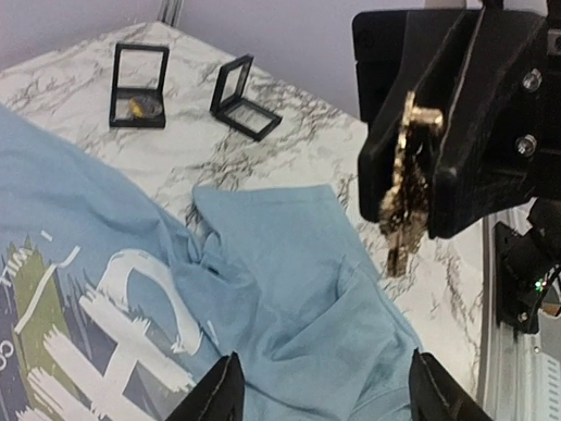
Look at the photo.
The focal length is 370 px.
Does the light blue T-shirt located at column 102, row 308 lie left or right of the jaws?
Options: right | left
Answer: left
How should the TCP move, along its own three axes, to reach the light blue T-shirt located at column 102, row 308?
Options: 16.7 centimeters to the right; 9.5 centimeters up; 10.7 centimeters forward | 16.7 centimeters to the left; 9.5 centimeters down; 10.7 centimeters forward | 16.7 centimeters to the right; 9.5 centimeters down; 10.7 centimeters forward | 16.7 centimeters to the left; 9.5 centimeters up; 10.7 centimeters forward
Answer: 16.7 centimeters to the left; 9.5 centimeters down; 10.7 centimeters forward
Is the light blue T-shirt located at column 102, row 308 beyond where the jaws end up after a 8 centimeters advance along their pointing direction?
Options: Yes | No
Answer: Yes
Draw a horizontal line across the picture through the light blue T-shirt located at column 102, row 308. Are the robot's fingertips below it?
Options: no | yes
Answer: yes
